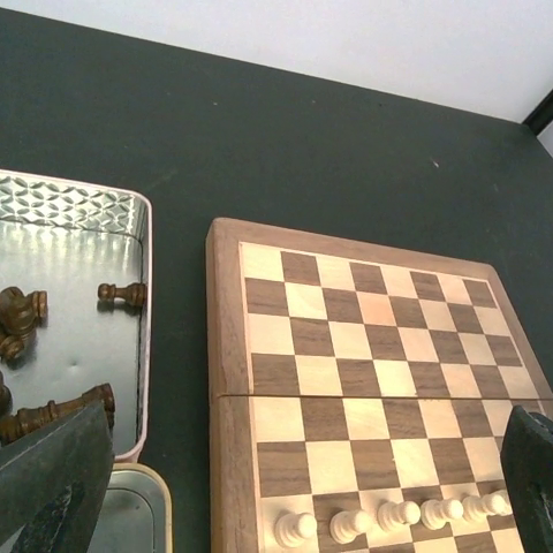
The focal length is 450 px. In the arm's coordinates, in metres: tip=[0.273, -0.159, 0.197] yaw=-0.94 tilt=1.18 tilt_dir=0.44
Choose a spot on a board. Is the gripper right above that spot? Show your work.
Board: pixel (371, 368)
Where the gripper would land: (180, 541)
Gap right in the picture ≈ 0.119 m
Gap up in the picture ≈ 0.124 m
Picture right, in the arm's axes = (cos(yaw), sin(yaw)) = (cos(-0.94), sin(-0.94)) = (0.590, -0.808)
Picture up, in the arm's axes = (-sin(yaw), cos(yaw)) = (0.808, 0.590)
Move = gap right * picture right + gap up * picture up = 0.119 * (0.590, -0.808) + 0.124 * (0.808, 0.590) = (0.170, -0.023) m
New position = tip + move = (0.273, -0.159) + (0.170, -0.023) = (0.443, -0.182) m
Length of the move = sqrt(0.170^2 + (-0.023)^2) = 0.172 m
Lined up (within 0.02 m)? 0.172 >= 0.02, so no
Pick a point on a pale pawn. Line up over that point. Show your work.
Pale pawn: pixel (295, 529)
Where the gripper would land: (180, 541)
Gap right in the picture ≈ 0.055 m
Gap up in the picture ≈ 0.011 m
Picture right, in the arm's axes = (cos(yaw), sin(yaw)) = (cos(-0.94), sin(-0.94)) = (0.590, -0.808)
Picture up, in the arm's axes = (-sin(yaw), cos(yaw)) = (0.808, 0.590)
Move = gap right * picture right + gap up * picture up = 0.055 * (0.590, -0.808) + 0.011 * (0.808, 0.590) = (0.041, -0.038) m
New position = tip + move = (0.273, -0.159) + (0.041, -0.038) = (0.314, -0.197) m
Length of the move = sqrt(0.041^2 + (-0.038)^2) = 0.056 m
Already lined up (within 0.02 m)? 0.056 >= 0.02, so no
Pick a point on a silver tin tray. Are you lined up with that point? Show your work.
Silver tin tray: pixel (59, 236)
Where the gripper would land: (180, 541)
Gap right in the picture ≈ -0.108 m
Gap up in the picture ≈ 0.183 m
Picture right, in the arm's axes = (cos(yaw), sin(yaw)) = (cos(-0.94), sin(-0.94)) = (0.590, -0.808)
Picture up, in the arm's axes = (-sin(yaw), cos(yaw)) = (0.808, 0.590)
Move = gap right * picture right + gap up * picture up = -0.108 * (0.590, -0.808) + 0.183 * (0.808, 0.590) = (0.084, 0.195) m
New position = tip + move = (0.273, -0.159) + (0.084, 0.195) = (0.357, 0.036) m
Length of the move = sqrt(0.084^2 + 0.195^2) = 0.212 m
Lined up (within 0.02 m)? 0.212 >= 0.02, so no
